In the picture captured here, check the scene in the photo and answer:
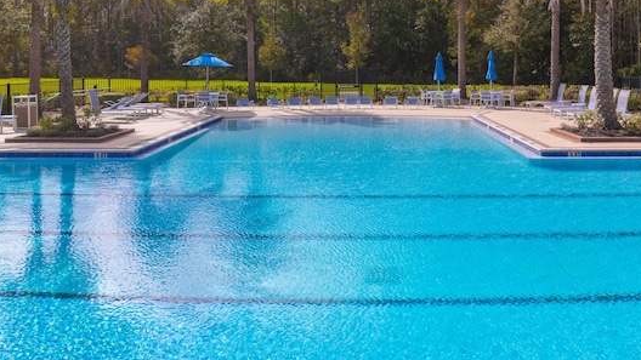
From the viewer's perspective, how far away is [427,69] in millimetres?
50614

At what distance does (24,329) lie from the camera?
5695mm

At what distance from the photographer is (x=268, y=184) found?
12149 mm

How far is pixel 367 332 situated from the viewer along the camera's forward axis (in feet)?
18.1

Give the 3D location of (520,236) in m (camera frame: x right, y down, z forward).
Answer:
(2.40, 0.69, 8.41)

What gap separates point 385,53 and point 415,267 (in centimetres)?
4546

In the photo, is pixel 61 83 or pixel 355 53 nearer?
pixel 61 83

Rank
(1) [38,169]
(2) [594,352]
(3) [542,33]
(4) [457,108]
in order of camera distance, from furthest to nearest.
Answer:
(3) [542,33], (4) [457,108], (1) [38,169], (2) [594,352]

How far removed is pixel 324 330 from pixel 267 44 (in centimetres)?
4401

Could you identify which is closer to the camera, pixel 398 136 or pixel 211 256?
pixel 211 256

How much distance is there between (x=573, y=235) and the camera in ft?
27.7

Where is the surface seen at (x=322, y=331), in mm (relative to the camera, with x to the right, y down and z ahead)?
(15, 1191, 5556)

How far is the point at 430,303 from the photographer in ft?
20.2

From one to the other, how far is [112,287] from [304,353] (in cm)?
239

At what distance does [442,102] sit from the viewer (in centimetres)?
3005

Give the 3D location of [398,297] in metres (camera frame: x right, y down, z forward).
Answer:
(0.70, 1.05, 6.31)

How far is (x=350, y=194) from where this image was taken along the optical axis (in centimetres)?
1114

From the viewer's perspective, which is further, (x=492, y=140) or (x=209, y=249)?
(x=492, y=140)

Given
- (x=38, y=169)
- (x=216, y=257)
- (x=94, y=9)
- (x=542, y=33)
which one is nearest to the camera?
(x=216, y=257)

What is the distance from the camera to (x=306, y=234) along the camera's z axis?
339 inches

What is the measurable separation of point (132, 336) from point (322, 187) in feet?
21.5

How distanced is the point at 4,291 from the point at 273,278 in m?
2.46

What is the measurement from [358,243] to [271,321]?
2.60 meters
